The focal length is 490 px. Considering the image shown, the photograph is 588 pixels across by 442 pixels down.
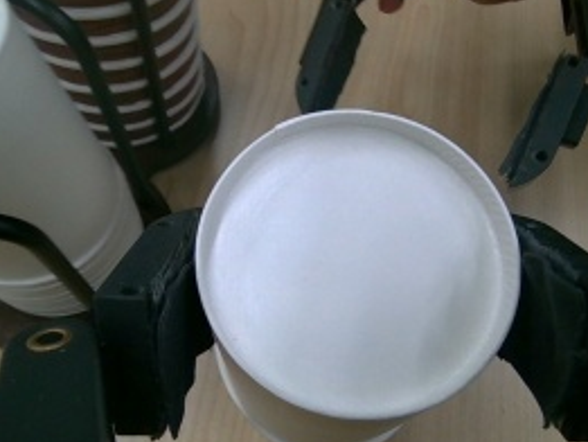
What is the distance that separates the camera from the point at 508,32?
352 millimetres

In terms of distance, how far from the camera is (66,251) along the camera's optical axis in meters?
0.18

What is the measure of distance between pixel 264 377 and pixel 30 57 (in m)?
0.12

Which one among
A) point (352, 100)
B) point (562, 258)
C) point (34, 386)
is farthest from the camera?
point (352, 100)

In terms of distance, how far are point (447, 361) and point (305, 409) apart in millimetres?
23

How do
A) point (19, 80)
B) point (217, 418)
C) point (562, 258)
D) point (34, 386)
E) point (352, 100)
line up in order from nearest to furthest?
point (34, 386)
point (562, 258)
point (19, 80)
point (217, 418)
point (352, 100)

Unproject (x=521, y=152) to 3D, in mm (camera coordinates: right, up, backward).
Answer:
(68, 20, -146)

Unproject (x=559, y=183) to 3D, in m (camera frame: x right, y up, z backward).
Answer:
(0.162, 0.022, -0.297)

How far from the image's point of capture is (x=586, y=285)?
0.241 feet

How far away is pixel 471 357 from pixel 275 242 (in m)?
0.04

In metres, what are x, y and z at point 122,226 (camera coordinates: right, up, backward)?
(-0.073, -0.003, -0.209)

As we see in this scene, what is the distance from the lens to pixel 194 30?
0.24 metres

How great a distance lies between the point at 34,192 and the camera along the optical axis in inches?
6.15

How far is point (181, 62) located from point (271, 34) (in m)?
0.11

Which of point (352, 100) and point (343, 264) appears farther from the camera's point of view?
point (352, 100)

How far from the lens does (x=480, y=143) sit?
1.004 ft

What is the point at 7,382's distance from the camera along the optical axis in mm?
60

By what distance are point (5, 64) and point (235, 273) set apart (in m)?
0.09

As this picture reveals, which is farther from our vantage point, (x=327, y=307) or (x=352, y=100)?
(x=352, y=100)

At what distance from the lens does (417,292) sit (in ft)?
0.26

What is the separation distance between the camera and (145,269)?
0.259ft

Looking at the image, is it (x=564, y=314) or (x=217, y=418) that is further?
(x=217, y=418)

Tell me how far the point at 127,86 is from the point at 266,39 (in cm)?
13.1
